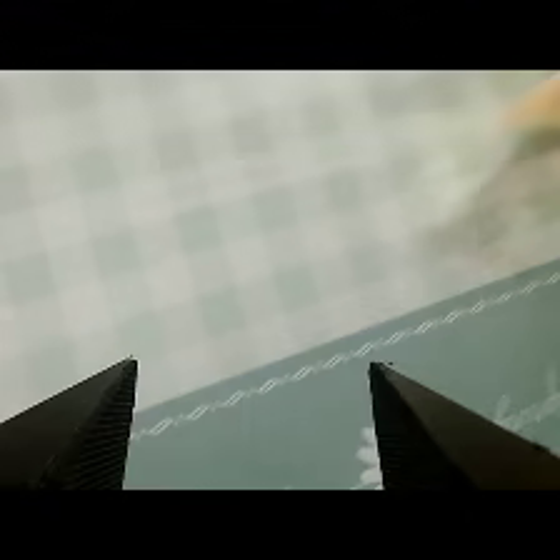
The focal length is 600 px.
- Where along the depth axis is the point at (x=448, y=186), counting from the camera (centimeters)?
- 64.9 cm
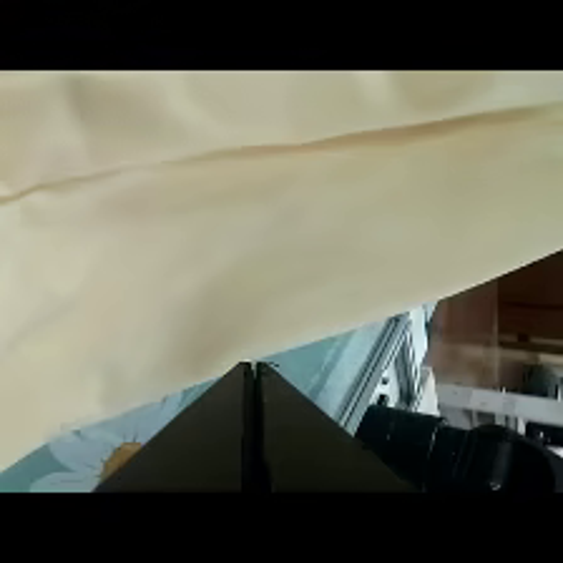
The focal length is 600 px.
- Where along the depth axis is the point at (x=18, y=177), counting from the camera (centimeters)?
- 25.6 cm
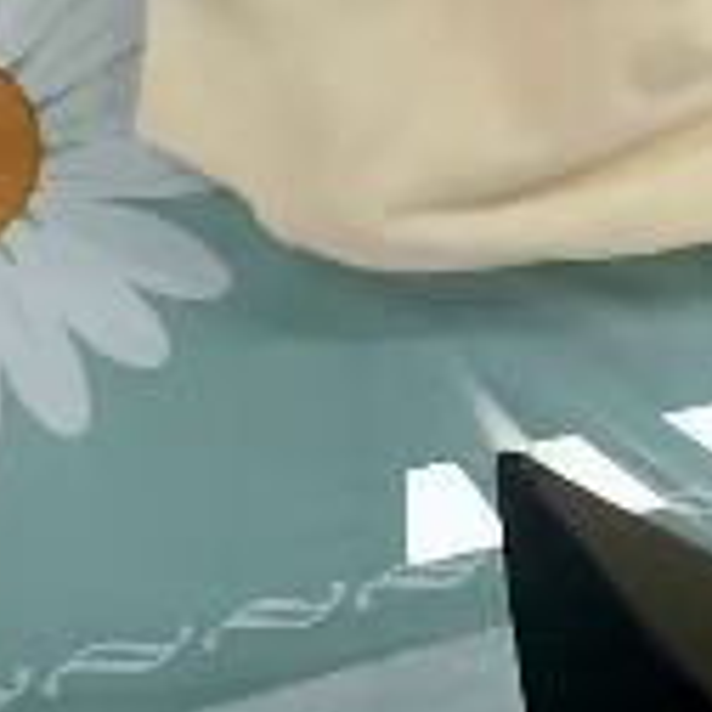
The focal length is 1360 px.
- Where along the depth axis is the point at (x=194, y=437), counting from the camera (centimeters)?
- 28.6 cm
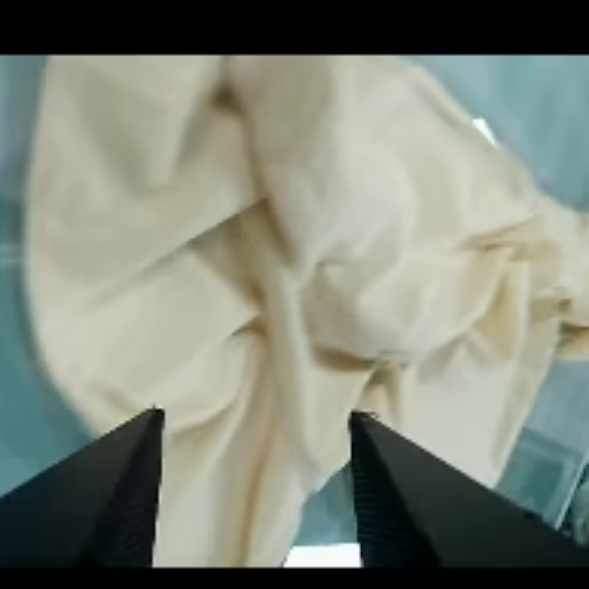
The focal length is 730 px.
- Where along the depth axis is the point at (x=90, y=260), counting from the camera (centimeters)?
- 26.9 cm
